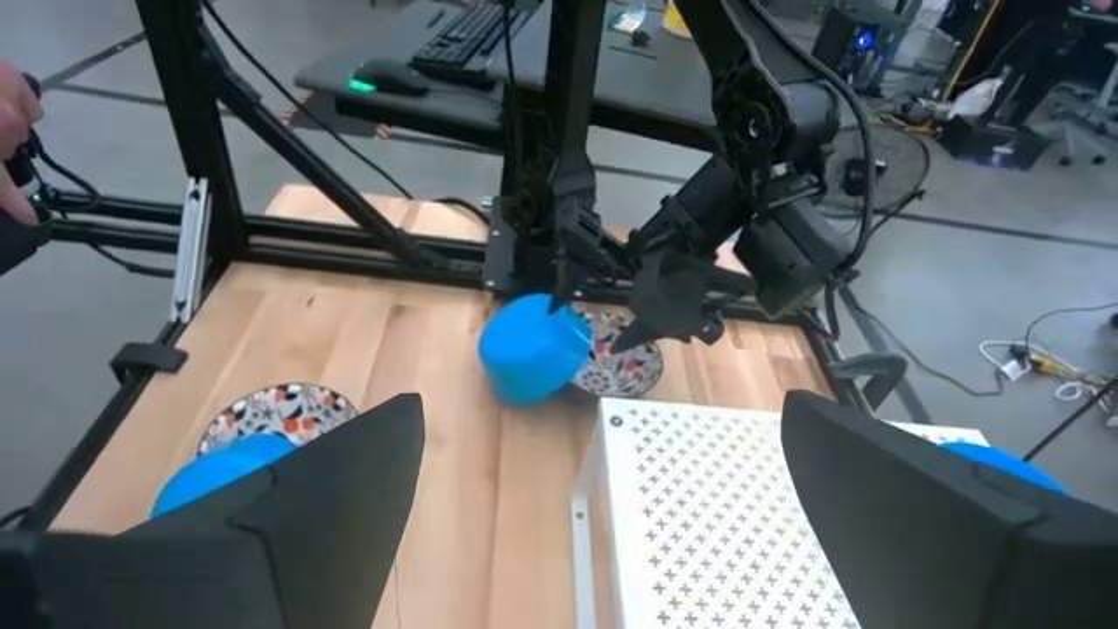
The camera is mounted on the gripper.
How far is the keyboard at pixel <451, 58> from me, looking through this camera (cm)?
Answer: 101.3
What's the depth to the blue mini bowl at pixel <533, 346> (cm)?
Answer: 53.1
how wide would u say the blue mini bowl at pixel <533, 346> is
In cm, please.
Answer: 10.8
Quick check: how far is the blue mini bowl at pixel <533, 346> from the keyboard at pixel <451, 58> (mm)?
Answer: 709
